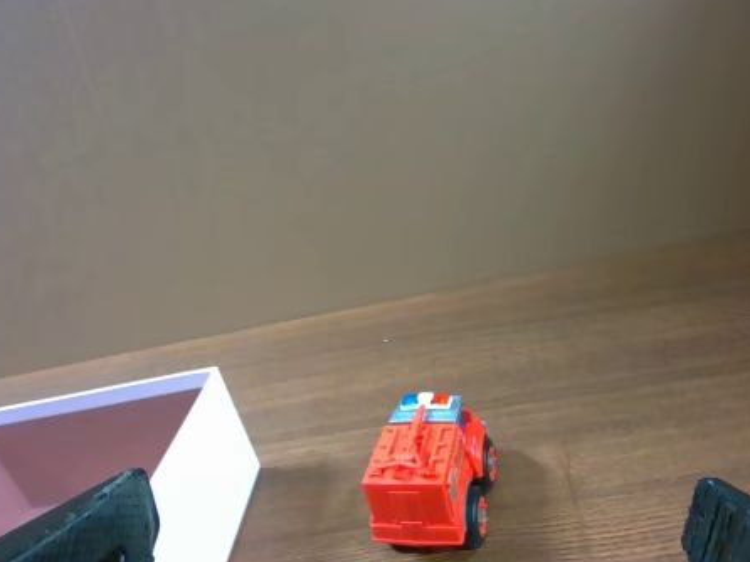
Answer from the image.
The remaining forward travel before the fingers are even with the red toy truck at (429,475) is 14.3 centimetres.
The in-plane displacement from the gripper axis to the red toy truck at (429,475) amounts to 0.1 centimetres to the left and 12.6 centimetres down.
